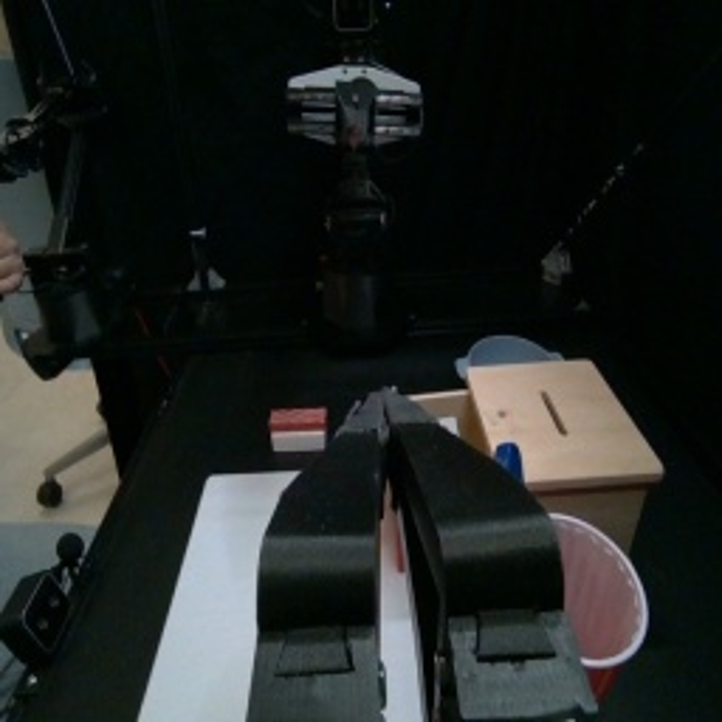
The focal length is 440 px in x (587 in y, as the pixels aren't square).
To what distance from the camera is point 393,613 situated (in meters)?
0.415

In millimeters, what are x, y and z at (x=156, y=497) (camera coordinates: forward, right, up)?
(514, -243, -119)

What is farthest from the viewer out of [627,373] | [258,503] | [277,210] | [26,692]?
[277,210]

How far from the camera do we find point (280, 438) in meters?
0.564

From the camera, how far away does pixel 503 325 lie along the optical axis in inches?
30.40

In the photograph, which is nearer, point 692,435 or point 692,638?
point 692,638

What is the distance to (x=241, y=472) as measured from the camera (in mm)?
541

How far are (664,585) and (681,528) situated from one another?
0.075 m

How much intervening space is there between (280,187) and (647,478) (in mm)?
715

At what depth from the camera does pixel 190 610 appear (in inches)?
16.35

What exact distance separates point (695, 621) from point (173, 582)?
1.635ft

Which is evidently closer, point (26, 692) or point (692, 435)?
point (26, 692)

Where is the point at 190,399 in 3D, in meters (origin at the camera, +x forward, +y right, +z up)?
(0.644, -0.254, -0.041)

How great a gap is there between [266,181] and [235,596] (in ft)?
2.031

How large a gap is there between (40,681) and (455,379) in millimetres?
544

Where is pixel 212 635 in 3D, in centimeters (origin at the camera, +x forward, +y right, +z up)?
(39.7, -13.7, -18.6)

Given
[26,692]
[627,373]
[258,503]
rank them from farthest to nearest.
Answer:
1. [627,373]
2. [258,503]
3. [26,692]

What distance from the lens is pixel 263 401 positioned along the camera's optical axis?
63.9 cm

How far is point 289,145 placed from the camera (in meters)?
0.841

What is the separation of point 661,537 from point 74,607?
1.968 feet

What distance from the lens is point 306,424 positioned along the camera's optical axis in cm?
56.7

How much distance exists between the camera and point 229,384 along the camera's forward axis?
2.184 ft

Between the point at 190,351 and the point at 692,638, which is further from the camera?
the point at 190,351
